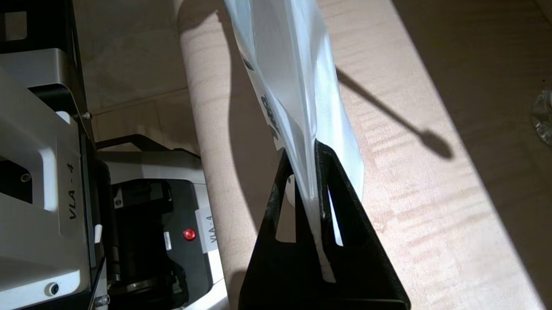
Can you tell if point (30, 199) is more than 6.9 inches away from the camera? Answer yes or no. yes
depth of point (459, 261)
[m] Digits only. 0.218
